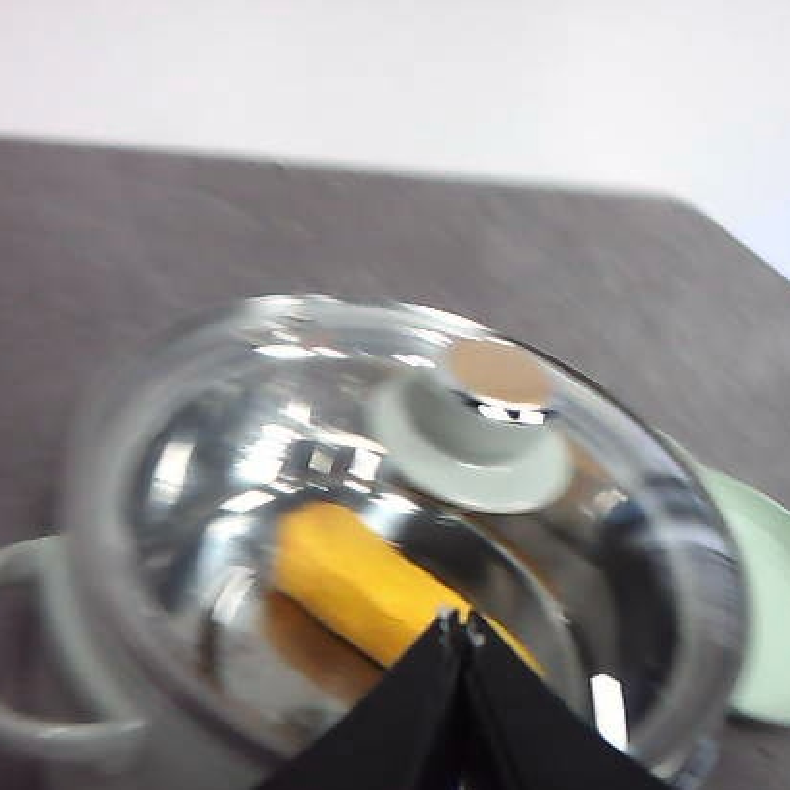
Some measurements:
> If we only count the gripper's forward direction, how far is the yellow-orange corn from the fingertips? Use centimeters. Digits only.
20.3
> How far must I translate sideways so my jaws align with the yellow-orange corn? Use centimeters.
left 4.1
